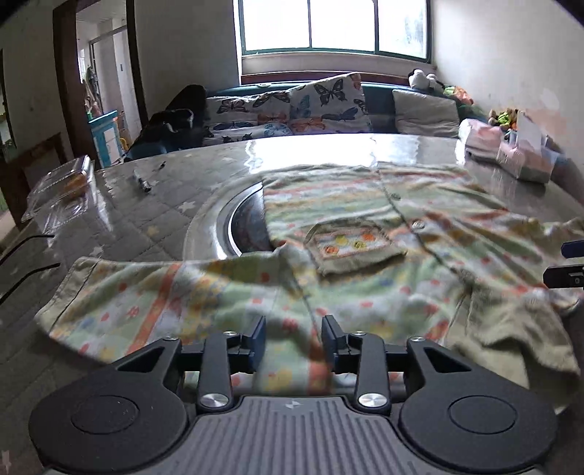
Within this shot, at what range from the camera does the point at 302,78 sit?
1.975 m

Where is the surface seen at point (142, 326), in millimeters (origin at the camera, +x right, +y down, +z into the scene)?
(-119, 54, 183)

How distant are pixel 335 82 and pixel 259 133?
0.704 metres

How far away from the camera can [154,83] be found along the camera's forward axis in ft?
5.284

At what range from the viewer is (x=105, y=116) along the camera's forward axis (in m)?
2.411

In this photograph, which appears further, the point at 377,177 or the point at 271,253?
the point at 377,177

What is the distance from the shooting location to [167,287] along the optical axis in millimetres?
212

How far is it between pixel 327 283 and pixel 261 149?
1.249 ft

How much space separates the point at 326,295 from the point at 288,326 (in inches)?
1.77

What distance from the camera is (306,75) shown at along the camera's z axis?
1966 mm

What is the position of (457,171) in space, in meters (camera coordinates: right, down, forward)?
(0.273, -0.144, 0.382)

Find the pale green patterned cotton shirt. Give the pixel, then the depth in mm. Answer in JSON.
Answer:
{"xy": [365, 255], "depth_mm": 241}

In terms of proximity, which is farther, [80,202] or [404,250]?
[80,202]

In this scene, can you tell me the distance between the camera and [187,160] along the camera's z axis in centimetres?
49.0

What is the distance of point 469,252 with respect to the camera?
0.233 m

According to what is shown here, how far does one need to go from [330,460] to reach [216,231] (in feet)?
0.902

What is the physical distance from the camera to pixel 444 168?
0.398m

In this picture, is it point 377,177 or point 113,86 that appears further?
point 113,86
